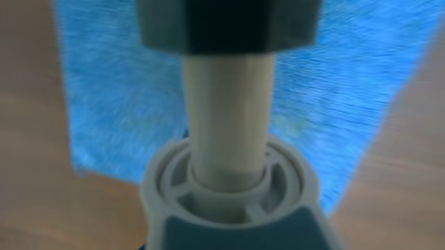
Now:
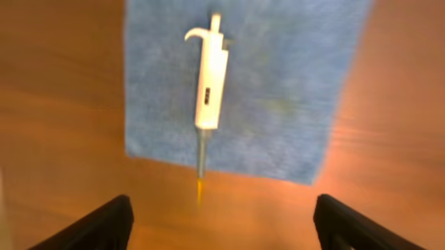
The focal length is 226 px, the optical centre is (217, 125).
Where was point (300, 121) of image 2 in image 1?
[351, 148]
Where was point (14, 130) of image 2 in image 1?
out of view
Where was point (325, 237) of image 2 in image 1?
on the gripper
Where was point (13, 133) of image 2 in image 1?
out of view
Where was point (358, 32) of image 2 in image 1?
out of view
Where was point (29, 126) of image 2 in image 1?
out of view
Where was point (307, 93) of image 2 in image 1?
[370, 111]
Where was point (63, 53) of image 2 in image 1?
out of view
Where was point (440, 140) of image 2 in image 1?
out of view
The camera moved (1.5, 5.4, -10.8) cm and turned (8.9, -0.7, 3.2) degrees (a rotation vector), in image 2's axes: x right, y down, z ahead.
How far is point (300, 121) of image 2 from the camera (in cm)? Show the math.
Same point in image 1: (351, 148)
Lens distortion: small
Without the rotation = (351, 148) rotated by (-8.9, 0.7, -3.2) degrees = (360, 177)
Parallax in x = 360 − 300 = 60 px
Pixels from centre = 360 − 217 = 143 px
Depth = (focal length × move right − pixels from centre × move ahead) ÷ parallax = (226 × 1.5 − 143 × (-10.8)) ÷ 60 = (339 − (-1544.4)) ÷ 60 = 1883.4 ÷ 60 = 31.4 cm
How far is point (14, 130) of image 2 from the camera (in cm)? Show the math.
Same point in image 1: out of view, so can't triangulate
Depth ≈ 36.1 cm
